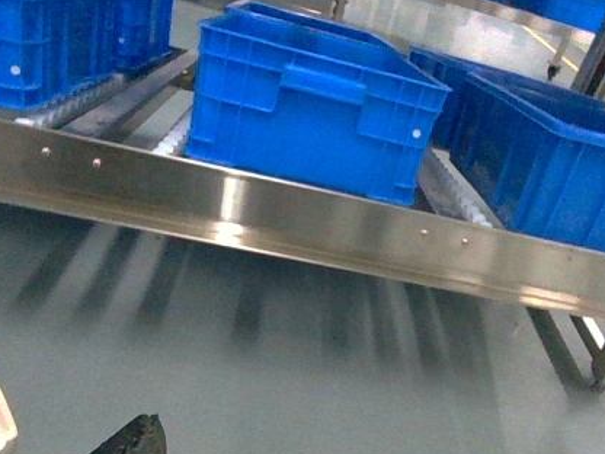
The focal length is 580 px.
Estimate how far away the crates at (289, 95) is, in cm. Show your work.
Physical span: about 29.3 cm
Edges: (196, 74), (432, 127)
Span in the image = sqrt((432 - 196)^2 + (127 - 74)^2) = 242 px
Depth = focal length * physical span / span in the image = 580 * 29.3 / 242 = 70.2 cm
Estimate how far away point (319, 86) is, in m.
0.683
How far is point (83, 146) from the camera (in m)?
0.670
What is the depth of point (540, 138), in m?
0.797
